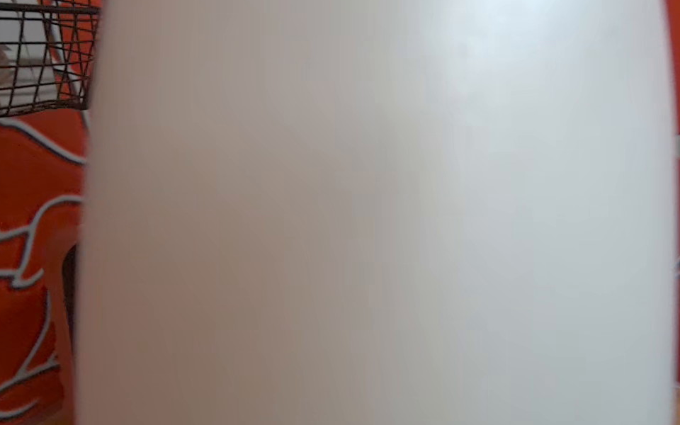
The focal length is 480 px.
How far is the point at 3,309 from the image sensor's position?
45.0 centimetres

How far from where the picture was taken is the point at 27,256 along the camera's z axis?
46.1 cm

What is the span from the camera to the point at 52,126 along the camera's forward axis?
0.459 meters

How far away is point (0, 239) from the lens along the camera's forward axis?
1.449ft
